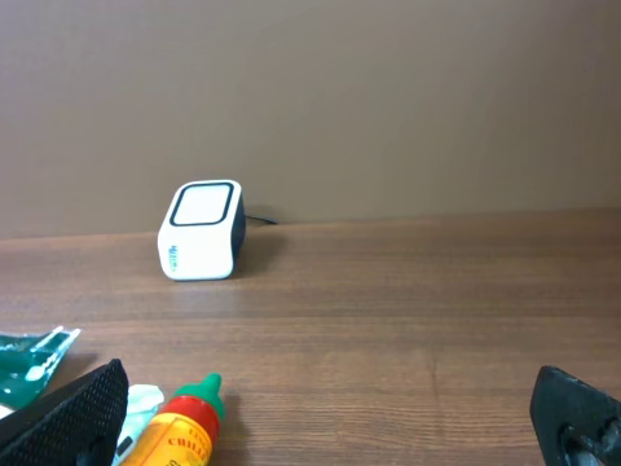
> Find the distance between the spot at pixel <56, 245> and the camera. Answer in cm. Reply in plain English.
Measured from the camera, the spot at pixel <56, 245> is 65.9 centimeters away.
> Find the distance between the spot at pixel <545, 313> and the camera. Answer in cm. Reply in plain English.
Measured from the camera, the spot at pixel <545, 313> is 39.7 centimeters away.
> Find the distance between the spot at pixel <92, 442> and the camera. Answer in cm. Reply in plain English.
Measured from the camera, the spot at pixel <92, 442> is 8.4 centimeters away.
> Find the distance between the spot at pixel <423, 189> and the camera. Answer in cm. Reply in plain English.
Measured from the camera, the spot at pixel <423, 189> is 61.3 centimeters away.
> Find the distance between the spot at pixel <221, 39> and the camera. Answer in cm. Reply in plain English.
Measured from the camera, the spot at pixel <221, 39> is 54.5 centimeters away.
